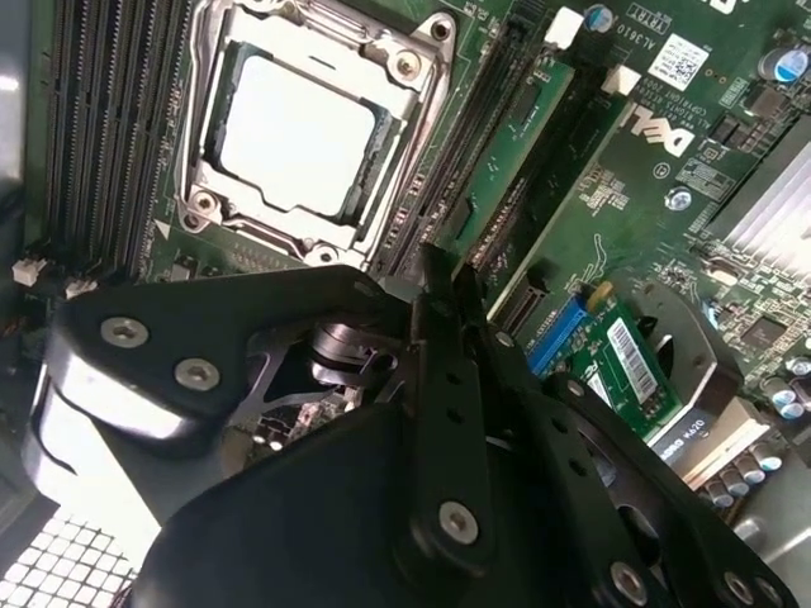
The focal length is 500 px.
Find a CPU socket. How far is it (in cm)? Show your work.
Location: (313, 104)
Edge pixels: (187, 119), (426, 143)
Span in pixels = √((426 − 187)² + (143 − 119)²) = 240 px
Real span ≈ 7.9 cm
Distance from the camera = focal length × real span ÷ span in pixels = 500 × 7.9 ÷ 240 = 16.5 cm
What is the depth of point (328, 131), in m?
0.158
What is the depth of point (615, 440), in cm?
10.7
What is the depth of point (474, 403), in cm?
9.0
